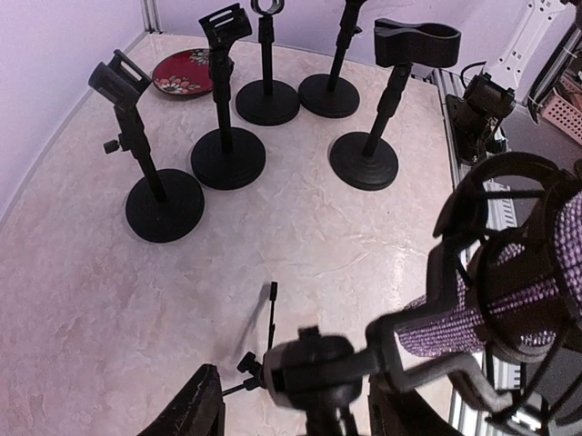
The surface at (x=54, y=49) has a depth from the camera of 41.3 centimetres.
From where the picture was taken, the red bowl at (x=182, y=71) is about 56.4 centimetres away.
The 3D distance between the surface at (x=373, y=80) and the surface at (x=419, y=127) comes to 14.8 centimetres.
Between the surface at (x=373, y=80) and the surface at (x=209, y=230), the one closer to the camera is the surface at (x=209, y=230).
The Euclidean distance from the surface at (x=209, y=230) to the red bowl at (x=182, y=71) measures 35.7 centimetres.
